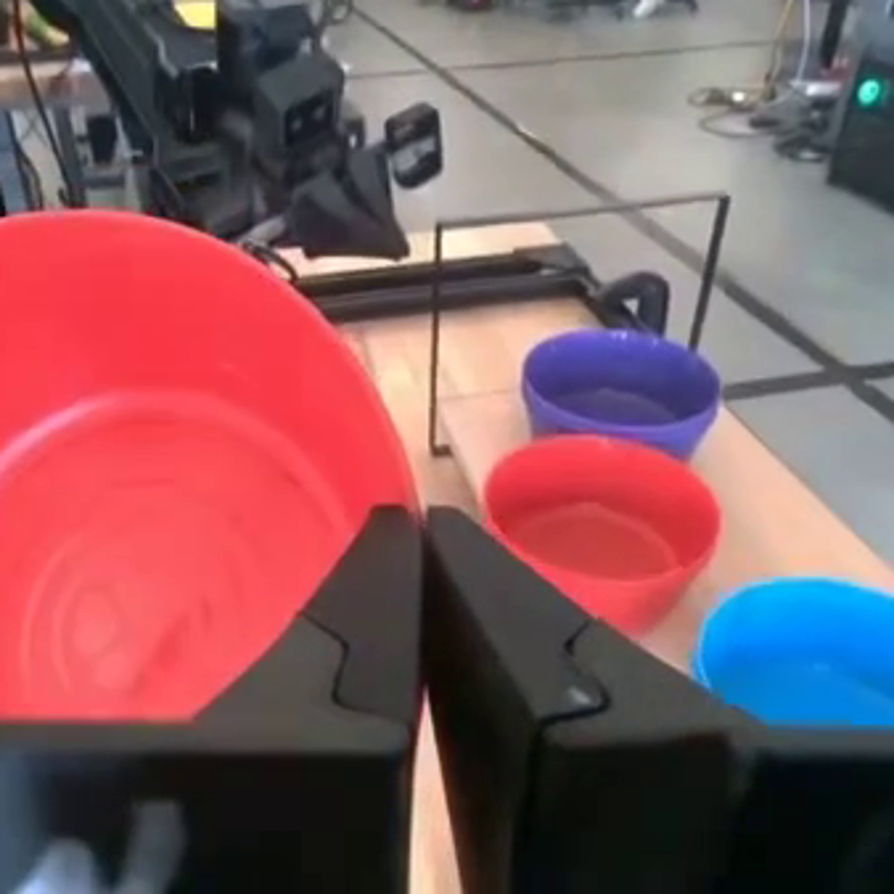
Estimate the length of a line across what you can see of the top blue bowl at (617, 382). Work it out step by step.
True span ≈ 12.3 cm
Opposite edges: (525, 373), (718, 405)
Span in the image = √((718 − 525)² + (405 − 373)²) = 196 px
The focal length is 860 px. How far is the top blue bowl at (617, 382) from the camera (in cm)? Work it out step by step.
Depth = focal length × true span ÷ span in the image = 860 × 12.3 ÷ 196 = 54.0 cm
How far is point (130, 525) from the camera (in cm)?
15.7
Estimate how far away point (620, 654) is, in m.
0.07
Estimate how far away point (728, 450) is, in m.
0.65
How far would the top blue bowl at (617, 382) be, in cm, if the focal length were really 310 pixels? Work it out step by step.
Depth = focal length × true span ÷ span in the image = 310 × 12.3 ÷ 196 = 19.5 cm
